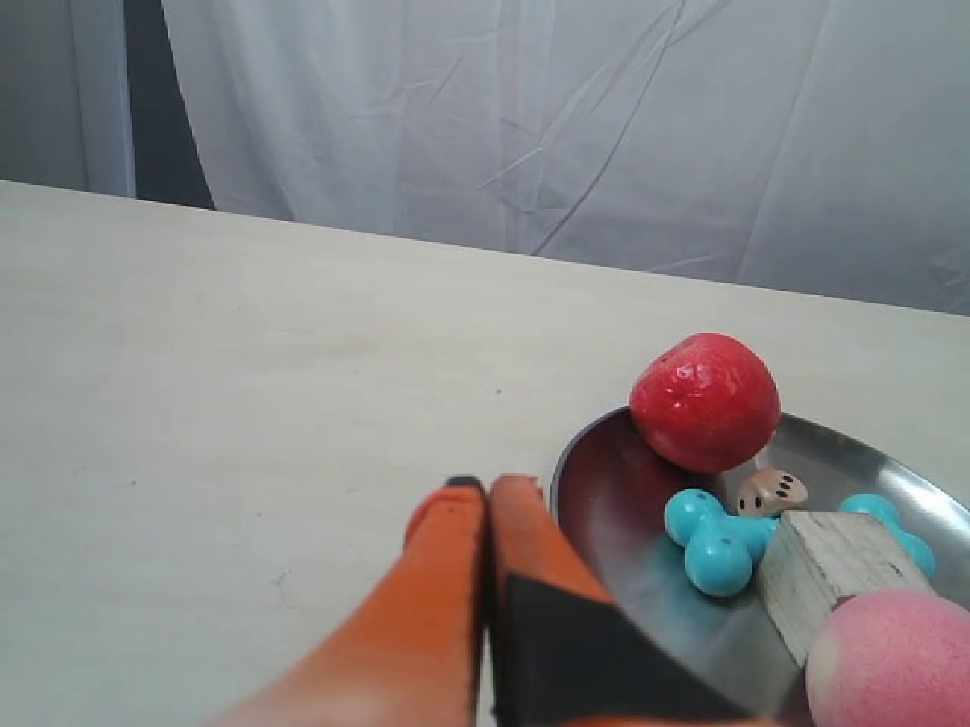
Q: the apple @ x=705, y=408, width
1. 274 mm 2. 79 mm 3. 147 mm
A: 2.
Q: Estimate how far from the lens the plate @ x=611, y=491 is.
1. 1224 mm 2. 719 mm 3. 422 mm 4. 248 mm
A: 3.
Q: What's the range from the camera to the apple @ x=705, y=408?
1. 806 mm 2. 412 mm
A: 2.
